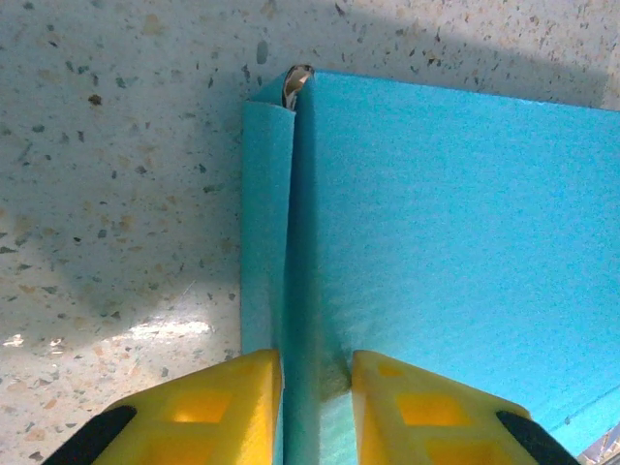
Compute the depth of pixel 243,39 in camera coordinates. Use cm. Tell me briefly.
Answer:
9.3 centimeters or so.
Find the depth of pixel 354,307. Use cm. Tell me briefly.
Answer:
Looks like 9.3 centimeters.
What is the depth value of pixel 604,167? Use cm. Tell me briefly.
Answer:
Roughly 15.0 centimeters.
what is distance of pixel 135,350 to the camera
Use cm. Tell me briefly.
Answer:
Somewhere near 10.3 centimeters.
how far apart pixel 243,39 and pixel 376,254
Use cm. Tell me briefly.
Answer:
roughly 6.3 centimeters
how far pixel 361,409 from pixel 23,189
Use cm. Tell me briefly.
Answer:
Best guess: 8.4 centimeters.
